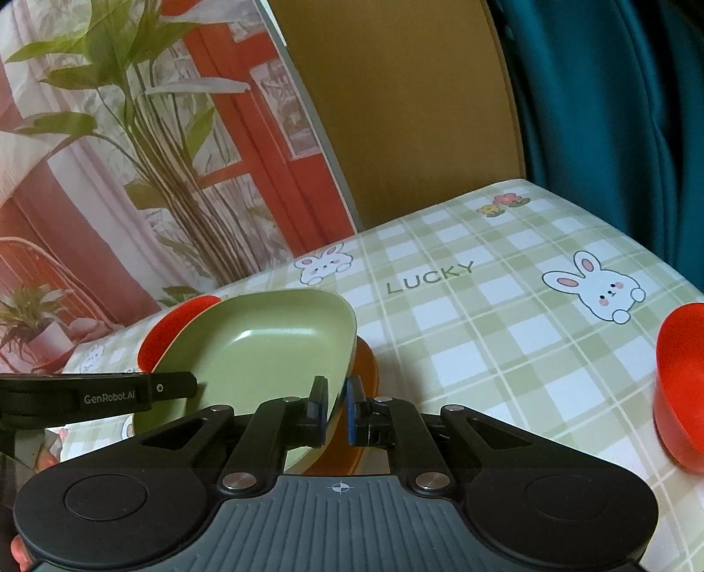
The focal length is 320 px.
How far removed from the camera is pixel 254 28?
30.4 cm

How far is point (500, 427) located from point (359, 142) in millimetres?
448

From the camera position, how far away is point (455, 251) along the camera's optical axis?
1.125 ft

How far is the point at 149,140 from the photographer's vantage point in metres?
0.369

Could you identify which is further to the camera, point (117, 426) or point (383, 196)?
point (383, 196)

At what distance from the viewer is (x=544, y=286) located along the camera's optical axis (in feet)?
0.831

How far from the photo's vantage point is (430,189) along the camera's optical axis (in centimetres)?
48.8

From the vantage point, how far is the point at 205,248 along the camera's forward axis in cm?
50.1

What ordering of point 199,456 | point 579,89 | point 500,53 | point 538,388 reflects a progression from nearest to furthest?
point 199,456 < point 538,388 < point 579,89 < point 500,53

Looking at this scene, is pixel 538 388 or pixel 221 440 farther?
pixel 538 388

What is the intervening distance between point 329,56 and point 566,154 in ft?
1.197

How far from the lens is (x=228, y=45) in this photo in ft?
1.027

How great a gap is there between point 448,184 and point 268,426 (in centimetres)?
50.1

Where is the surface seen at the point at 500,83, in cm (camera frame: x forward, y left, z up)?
(36.9, -24.4, 33.6)

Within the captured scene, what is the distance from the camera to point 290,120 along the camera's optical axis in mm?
393

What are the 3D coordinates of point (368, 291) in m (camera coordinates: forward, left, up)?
(0.344, -0.032, 0.016)

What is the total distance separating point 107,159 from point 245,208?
0.239 metres

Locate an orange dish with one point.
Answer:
(365,370)
